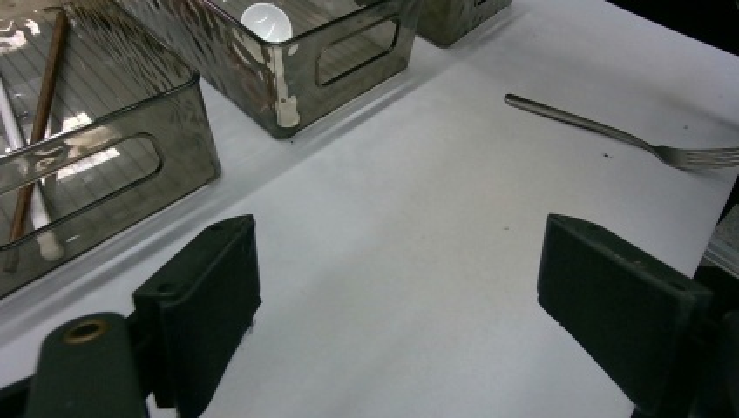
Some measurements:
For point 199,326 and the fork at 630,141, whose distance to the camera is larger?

The fork at 630,141

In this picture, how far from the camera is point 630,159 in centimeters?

31.0 cm

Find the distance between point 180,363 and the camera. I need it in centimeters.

6.5 cm

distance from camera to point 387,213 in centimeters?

25.0 cm

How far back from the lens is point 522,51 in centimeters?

38.6 cm

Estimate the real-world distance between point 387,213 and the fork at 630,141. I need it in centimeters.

22.9 cm

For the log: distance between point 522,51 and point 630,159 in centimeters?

15.4 cm

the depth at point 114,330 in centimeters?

6.0 cm

